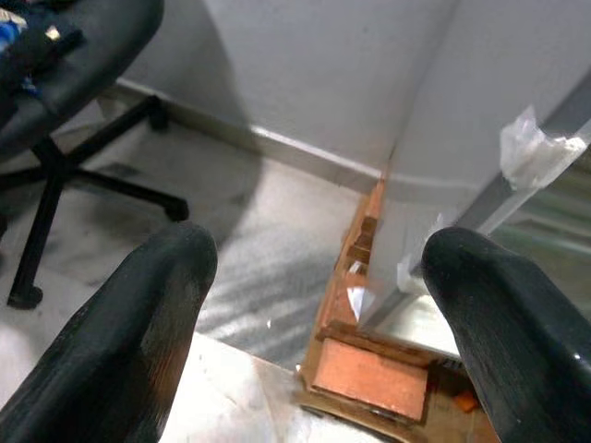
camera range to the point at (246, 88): 32.8 in
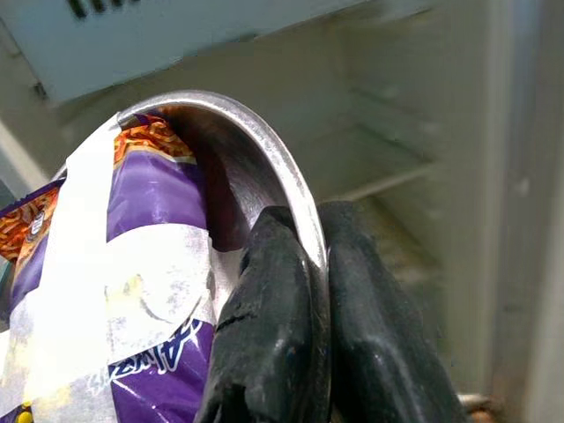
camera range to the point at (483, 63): 12.0 in
